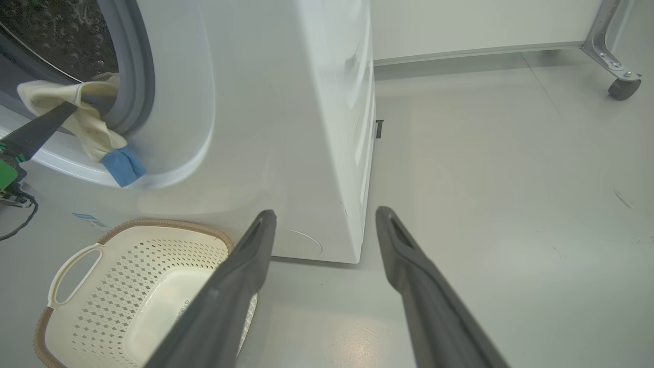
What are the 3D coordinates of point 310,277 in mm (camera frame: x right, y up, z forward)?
(-32, -142, 486)

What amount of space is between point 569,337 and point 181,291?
67.2 centimetres

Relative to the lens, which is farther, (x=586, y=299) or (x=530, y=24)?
(x=530, y=24)

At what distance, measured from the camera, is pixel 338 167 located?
27.6 cm

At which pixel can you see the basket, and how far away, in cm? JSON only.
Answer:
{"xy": [127, 285], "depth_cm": 48.4}

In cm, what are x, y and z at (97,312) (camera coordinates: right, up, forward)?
(-40.9, -19.3, 43.5)

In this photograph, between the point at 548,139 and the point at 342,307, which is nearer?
the point at 342,307

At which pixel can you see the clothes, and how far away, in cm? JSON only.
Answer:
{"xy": [91, 128], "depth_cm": 29.4}

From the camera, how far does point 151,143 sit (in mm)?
319

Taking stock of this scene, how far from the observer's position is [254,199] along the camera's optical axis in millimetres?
343

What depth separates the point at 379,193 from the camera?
58.3 centimetres

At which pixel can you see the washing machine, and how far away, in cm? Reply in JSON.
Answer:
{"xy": [285, 128], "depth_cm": 23.7}

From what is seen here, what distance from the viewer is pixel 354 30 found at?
0.324m

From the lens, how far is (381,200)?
0.565 m

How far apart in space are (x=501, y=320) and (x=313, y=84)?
0.428 meters

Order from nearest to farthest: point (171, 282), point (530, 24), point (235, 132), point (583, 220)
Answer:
point (235, 132) < point (583, 220) < point (171, 282) < point (530, 24)

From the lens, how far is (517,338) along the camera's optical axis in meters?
0.359

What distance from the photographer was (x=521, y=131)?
0.615 m

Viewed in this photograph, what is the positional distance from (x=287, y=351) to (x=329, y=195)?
0.928ft

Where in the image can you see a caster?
[621, 87]

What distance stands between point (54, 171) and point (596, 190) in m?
0.973
